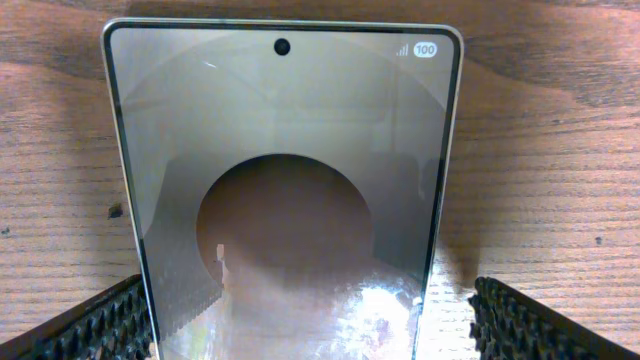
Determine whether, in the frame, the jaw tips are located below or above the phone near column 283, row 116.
The jaw tips appear below the phone near column 283, row 116 in the frame.

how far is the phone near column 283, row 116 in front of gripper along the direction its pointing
0.6 cm along the approach axis.

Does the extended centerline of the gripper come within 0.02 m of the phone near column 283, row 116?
No

